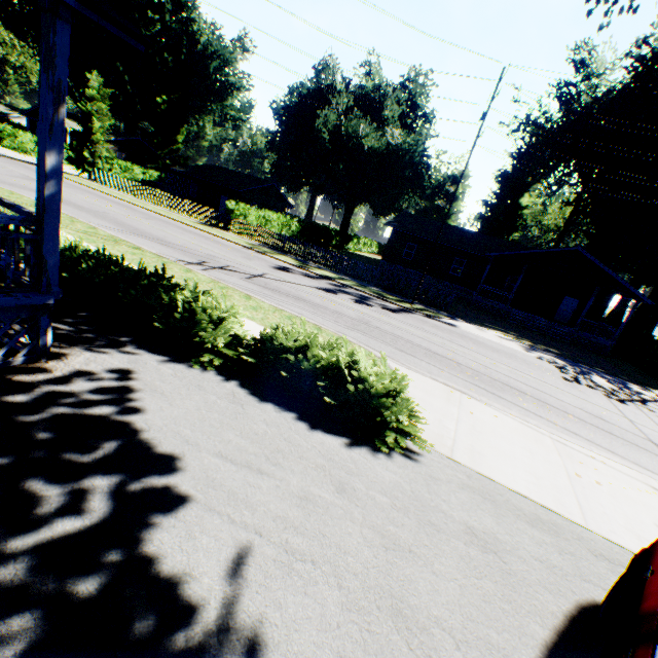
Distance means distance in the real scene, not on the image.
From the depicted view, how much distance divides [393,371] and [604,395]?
1201cm

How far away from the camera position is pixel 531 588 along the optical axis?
3730mm

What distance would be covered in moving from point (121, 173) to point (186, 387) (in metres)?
57.9

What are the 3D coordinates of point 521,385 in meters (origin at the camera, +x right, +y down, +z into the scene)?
(6.45, 1.87, 11.00)

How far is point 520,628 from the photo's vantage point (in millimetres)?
3264

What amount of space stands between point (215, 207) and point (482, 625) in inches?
1786

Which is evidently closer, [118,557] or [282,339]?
[118,557]

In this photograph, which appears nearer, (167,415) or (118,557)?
(118,557)

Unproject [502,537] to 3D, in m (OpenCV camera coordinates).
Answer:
(2.28, 2.74, 4.34)

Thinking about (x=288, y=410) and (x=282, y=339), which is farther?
(x=282, y=339)

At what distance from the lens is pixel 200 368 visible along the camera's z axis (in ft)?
19.7

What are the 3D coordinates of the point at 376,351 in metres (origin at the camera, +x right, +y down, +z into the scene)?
(1.43, 0.66, 9.81)

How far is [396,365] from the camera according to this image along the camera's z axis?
30.0 feet

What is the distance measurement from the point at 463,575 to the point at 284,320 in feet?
23.9

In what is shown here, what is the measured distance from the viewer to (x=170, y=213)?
25.9 metres

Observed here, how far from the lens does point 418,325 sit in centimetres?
1495

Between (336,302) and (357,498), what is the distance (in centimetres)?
1053

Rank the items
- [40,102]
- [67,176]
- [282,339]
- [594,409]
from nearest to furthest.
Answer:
[40,102] → [282,339] → [594,409] → [67,176]

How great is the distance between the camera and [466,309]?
2531cm

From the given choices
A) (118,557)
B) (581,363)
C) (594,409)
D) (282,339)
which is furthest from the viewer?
(581,363)

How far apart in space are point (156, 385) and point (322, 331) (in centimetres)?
527

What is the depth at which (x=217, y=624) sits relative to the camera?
2.57 metres

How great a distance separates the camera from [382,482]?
463 cm
